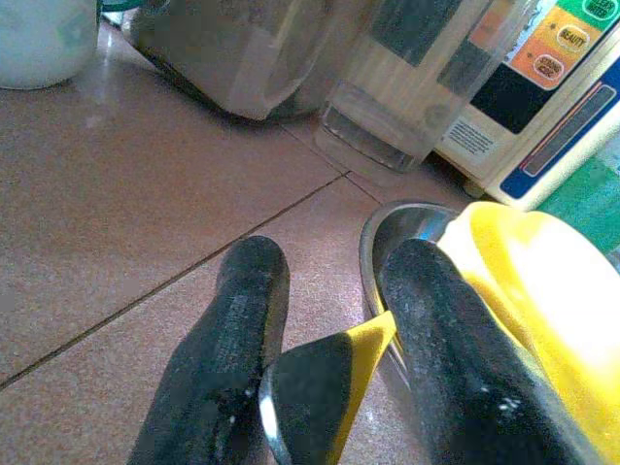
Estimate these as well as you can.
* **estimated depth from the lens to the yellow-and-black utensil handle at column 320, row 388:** 7 centimeters
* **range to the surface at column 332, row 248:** 20 centimeters
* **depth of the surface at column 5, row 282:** 12 centimeters
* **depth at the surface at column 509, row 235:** 19 centimeters
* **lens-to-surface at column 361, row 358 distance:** 8 centimeters
